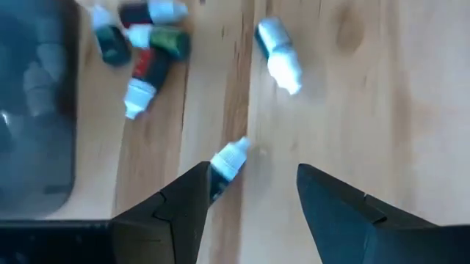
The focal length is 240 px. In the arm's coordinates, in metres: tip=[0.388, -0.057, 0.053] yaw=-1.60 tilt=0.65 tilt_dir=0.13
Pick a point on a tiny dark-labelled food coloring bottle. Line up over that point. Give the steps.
Tiny dark-labelled food coloring bottle: pixel (147, 36)
Spot straight below the gripper: (261, 183)
Gap right in the image ≈ -0.075 m
Gap up in the image ≈ 0.102 m
Image right, in the arm's axes = (cos(yaw), sin(yaw)) = (cos(-1.60), sin(-1.60)) = (-0.029, -1.000)
Image up, in the arm's axes = (-sin(yaw), cos(yaw)) = (1.000, -0.029)
Move = gap right * image right + gap up * image up = -0.075 * (-0.029, -1.000) + 0.102 * (1.000, -0.029) = (0.104, 0.072) m
Target = tip + move = (0.388, -0.057) + (0.104, 0.072) = (0.492, 0.015) m
Distance to move = sqrt(0.104^2 + 0.072^2) = 0.126 m
Lined up already (within 0.02 m)? 0.126 >= 0.02, so no
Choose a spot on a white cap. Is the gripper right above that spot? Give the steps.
White cap: pixel (228, 161)
Spot straight below the gripper: (261, 183)
Gap right in the image ≈ -0.019 m
Gap up in the image ≈ 0.013 m
Image right, in the arm's axes = (cos(yaw), sin(yaw)) = (cos(-1.60), sin(-1.60)) = (-0.029, -1.000)
Image up, in the arm's axes = (-sin(yaw), cos(yaw)) = (1.000, -0.029)
Move = gap right * image right + gap up * image up = -0.019 * (-0.029, -1.000) + 0.013 * (1.000, -0.029) = (0.014, 0.019) m
Target = tip + move = (0.388, -0.057) + (0.014, 0.019) = (0.402, -0.038) m
Distance to move = sqrt(0.014^2 + 0.019^2) = 0.024 m
Lined up (within 0.02 m)? 0.024 >= 0.02, so no
